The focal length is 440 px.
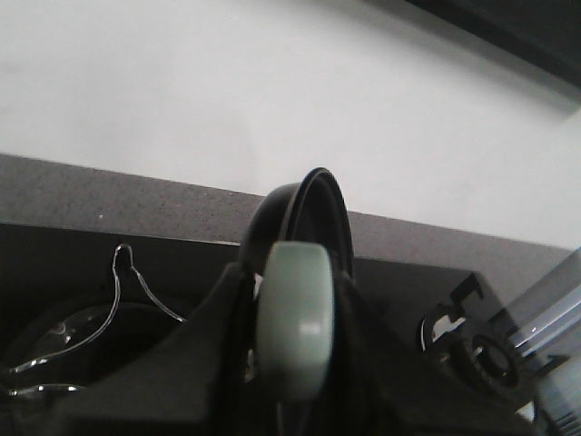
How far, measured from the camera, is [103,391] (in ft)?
0.206

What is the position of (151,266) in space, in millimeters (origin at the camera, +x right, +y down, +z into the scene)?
(-141, 69, 451)

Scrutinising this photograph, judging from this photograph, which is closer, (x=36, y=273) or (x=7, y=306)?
(x=7, y=306)

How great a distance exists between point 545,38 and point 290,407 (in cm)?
51.1

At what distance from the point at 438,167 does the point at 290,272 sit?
2.058 ft

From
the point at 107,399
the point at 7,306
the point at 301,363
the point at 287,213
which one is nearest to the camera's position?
the point at 107,399

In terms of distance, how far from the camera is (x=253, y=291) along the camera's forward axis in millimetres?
120

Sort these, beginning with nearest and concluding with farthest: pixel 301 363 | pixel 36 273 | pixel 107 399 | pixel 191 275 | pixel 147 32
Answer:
1. pixel 107 399
2. pixel 301 363
3. pixel 36 273
4. pixel 147 32
5. pixel 191 275

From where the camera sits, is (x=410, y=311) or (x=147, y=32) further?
(x=410, y=311)

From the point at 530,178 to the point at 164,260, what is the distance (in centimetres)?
63.3

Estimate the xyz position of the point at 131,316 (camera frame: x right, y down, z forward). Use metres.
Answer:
(-0.135, 0.100, 0.379)

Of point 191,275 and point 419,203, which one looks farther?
point 419,203

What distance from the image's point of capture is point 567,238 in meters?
0.985

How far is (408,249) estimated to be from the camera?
2.368ft

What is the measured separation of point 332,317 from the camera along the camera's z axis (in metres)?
0.097

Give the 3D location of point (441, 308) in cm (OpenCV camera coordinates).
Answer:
(20.6, 15.1, 61.2)

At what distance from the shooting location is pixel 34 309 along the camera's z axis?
1.191 feet

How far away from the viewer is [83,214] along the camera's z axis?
45.9cm

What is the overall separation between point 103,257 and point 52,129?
0.485 feet

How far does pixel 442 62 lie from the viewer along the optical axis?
538 mm

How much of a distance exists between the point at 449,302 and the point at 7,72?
2.019 feet

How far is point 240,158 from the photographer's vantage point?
56.1 centimetres

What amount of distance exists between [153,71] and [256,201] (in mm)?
236
